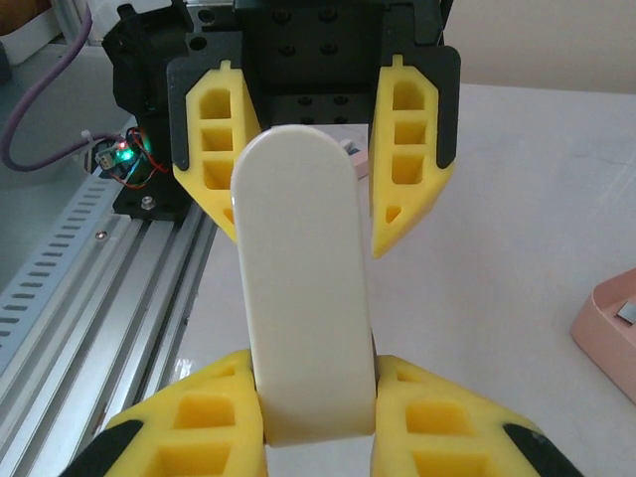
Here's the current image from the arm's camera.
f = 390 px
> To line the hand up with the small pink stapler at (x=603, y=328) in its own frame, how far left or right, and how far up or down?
Right 7.6 in, down 3.9 in
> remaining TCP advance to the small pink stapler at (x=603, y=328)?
5.5 in
